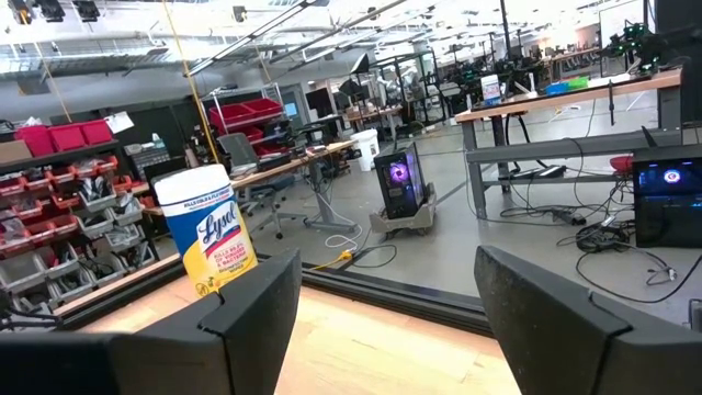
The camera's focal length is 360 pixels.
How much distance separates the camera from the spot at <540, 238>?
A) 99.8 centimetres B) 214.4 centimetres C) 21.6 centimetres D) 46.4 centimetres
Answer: B
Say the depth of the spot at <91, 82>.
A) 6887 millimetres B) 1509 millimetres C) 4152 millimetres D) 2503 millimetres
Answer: C
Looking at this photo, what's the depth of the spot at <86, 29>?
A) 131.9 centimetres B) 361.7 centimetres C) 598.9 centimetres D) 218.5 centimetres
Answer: B
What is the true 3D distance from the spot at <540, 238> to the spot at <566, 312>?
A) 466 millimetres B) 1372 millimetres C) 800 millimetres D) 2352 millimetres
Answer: D
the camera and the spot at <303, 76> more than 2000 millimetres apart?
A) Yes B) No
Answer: A
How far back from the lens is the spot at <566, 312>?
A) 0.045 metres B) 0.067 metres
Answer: B
